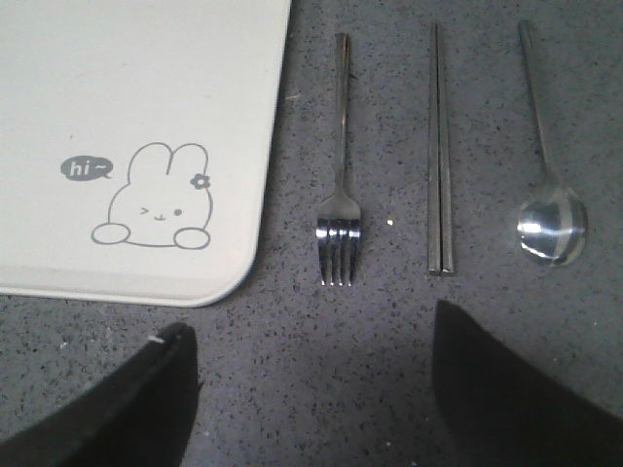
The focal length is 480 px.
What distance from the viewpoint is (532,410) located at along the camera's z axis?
74 millimetres

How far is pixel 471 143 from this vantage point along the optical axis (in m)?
0.295

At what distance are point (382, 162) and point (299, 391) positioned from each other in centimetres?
14.0

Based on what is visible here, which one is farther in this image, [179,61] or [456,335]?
[179,61]

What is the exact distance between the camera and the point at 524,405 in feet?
0.247

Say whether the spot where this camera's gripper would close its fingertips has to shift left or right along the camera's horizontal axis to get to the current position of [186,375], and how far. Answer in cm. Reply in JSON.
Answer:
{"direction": "left", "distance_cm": 3.0}

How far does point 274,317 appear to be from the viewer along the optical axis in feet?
0.826

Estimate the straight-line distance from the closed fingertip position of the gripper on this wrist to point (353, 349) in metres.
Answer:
0.132

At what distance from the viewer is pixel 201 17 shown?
348 mm

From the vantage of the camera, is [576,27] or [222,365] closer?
[222,365]

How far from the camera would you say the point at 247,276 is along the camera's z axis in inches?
10.32

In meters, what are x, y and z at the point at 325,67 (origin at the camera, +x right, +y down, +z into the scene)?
(0.012, -0.105, 0.327)

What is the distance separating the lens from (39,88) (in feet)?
1.061

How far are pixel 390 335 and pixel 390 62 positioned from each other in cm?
18.5

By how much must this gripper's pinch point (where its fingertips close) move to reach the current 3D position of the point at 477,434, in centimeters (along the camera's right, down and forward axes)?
(3.0, 0.9, -2.3)

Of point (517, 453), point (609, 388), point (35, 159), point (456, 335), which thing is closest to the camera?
point (517, 453)

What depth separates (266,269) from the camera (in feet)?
0.865

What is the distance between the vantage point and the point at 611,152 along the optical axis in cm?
28.8

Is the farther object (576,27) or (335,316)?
(576,27)

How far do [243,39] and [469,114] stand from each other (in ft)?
0.533

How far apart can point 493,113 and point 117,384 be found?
283 millimetres

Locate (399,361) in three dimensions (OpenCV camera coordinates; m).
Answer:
(0.045, 0.070, 0.240)

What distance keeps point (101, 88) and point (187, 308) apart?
0.168m

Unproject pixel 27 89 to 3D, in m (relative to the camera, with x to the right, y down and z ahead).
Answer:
(-0.187, -0.088, 0.323)

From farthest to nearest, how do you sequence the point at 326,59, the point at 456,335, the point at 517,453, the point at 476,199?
the point at 326,59
the point at 476,199
the point at 456,335
the point at 517,453

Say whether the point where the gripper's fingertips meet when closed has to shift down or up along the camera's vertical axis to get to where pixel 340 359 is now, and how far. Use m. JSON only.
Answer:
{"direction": "down", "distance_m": 0.037}

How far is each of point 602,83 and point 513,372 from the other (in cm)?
29.7
